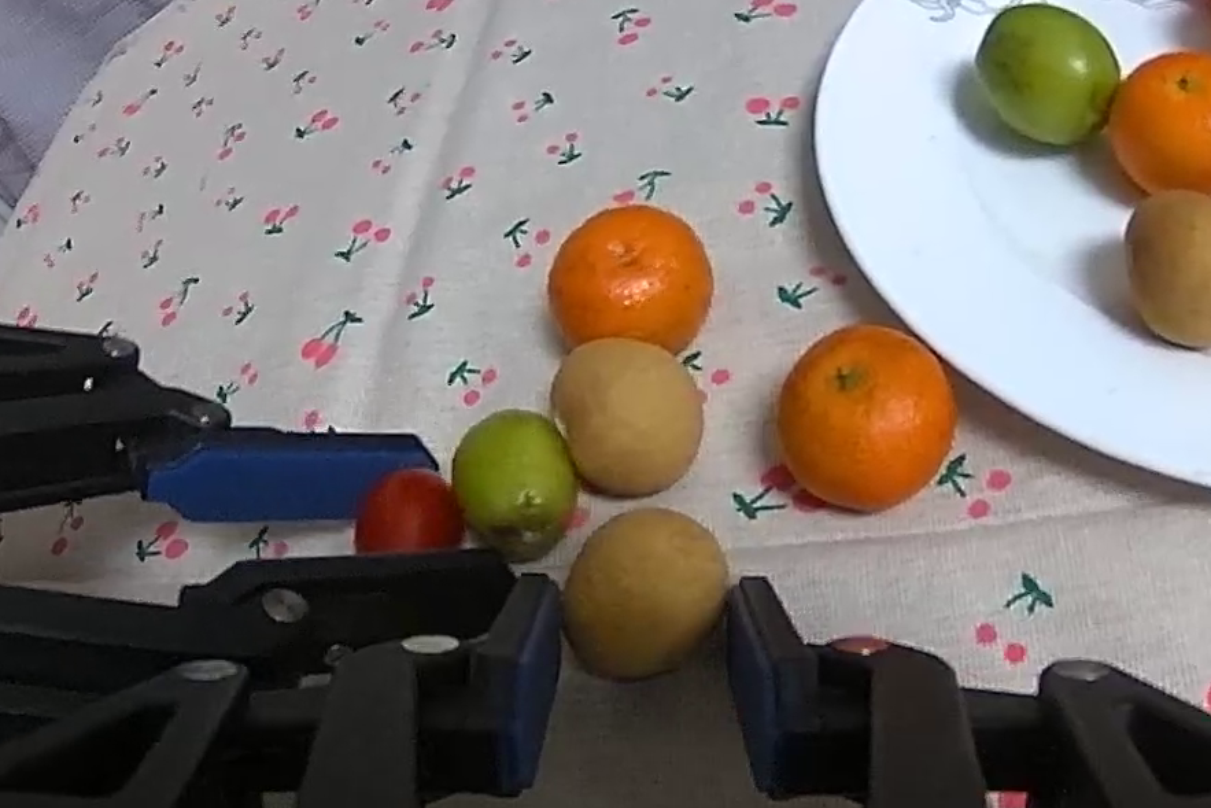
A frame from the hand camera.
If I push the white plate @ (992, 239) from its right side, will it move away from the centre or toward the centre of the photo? Toward the centre.
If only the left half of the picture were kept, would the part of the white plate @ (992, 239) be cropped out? Yes.
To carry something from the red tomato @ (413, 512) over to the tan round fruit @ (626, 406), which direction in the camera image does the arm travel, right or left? Right.
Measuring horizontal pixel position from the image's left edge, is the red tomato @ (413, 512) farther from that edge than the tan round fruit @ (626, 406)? No.
